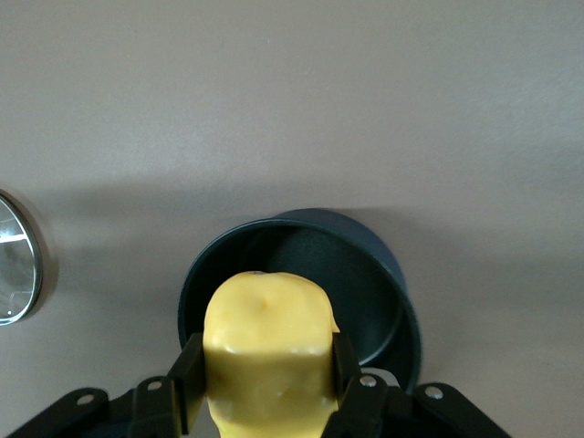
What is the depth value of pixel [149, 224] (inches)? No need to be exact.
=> 14 inches.
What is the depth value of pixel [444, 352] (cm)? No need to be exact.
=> 29 centimeters.
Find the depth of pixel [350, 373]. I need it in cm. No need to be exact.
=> 12 centimeters.
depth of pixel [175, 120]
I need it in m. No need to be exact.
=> 0.33 meters.
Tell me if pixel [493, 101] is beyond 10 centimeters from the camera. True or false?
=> True.
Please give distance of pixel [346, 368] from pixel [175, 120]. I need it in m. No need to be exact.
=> 0.28 meters.
